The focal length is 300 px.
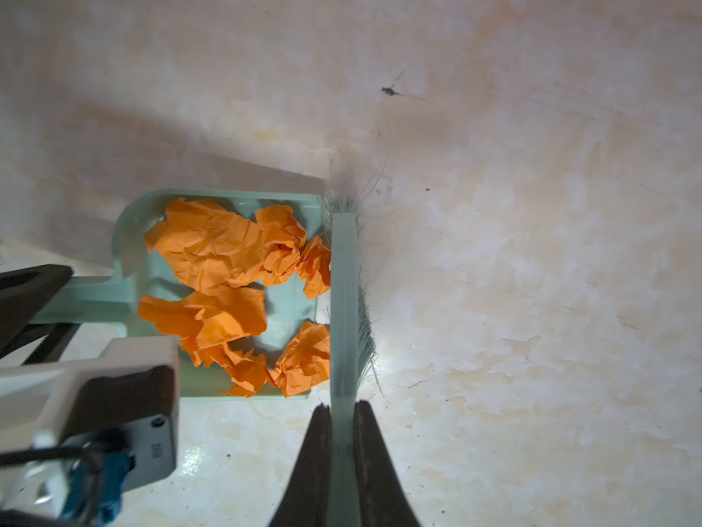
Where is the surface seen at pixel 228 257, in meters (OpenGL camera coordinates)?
(-0.084, 0.004, -0.199)

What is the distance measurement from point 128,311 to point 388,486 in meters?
0.199

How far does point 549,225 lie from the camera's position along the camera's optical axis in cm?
20.6

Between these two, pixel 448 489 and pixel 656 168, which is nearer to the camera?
pixel 656 168

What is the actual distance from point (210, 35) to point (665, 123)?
11.43 inches

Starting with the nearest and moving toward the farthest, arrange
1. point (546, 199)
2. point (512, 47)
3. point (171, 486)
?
point (512, 47) → point (546, 199) → point (171, 486)

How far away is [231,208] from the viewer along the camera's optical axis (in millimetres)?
199

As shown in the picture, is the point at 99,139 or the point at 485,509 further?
the point at 485,509

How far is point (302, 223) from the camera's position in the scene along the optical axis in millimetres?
203

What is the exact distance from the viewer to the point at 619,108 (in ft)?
0.616

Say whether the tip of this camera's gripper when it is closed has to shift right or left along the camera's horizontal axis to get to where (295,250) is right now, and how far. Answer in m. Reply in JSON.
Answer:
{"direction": "left", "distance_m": 0.034}

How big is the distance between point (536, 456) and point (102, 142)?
39.6 centimetres

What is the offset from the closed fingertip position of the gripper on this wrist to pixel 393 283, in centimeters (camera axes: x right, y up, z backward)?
(3.4, 3.3, -12.0)

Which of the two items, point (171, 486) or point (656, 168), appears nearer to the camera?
point (656, 168)

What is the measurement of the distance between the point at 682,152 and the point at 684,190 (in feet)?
0.078

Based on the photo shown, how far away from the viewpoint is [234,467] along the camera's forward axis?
0.259 metres

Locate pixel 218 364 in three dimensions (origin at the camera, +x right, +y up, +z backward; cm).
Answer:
(-10.2, -7.2, -22.7)

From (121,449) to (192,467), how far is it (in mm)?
196

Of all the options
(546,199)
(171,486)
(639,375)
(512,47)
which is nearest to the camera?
(512,47)

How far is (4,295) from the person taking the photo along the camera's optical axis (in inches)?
5.14

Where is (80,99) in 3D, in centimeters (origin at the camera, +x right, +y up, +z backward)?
(-17.7, 10.0, -18.2)

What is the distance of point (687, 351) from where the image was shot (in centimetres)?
23.2

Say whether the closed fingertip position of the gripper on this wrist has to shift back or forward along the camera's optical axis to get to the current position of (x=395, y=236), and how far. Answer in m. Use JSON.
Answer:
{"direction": "forward", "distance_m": 0.111}

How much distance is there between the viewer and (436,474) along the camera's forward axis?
0.261 m

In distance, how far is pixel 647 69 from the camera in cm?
18.2

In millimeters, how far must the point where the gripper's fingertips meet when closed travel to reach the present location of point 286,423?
176

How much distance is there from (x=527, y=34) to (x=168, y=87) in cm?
22.5
